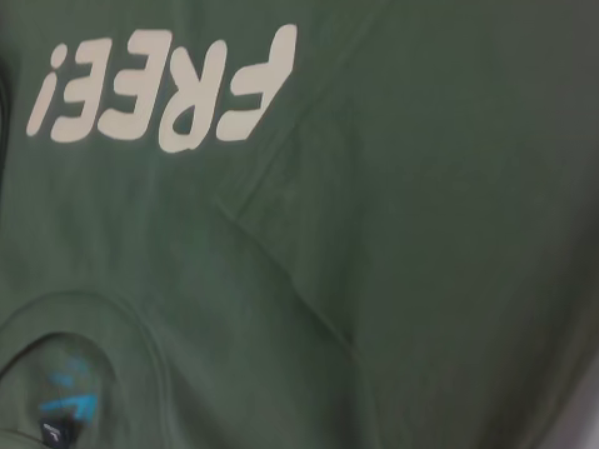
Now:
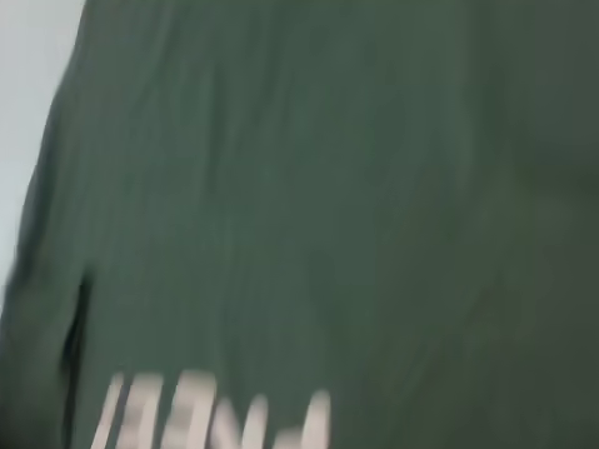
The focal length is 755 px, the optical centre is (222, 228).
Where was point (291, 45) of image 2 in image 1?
out of view
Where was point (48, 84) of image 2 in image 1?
out of view
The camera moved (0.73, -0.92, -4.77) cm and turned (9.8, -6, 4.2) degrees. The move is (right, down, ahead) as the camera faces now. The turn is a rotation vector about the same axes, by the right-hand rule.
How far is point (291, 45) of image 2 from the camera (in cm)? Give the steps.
Match in image 1: out of view, so can't triangulate
Depth ≈ 40.4 cm
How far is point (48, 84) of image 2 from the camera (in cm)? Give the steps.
Match in image 1: out of view, so can't triangulate
Depth ≈ 64.6 cm
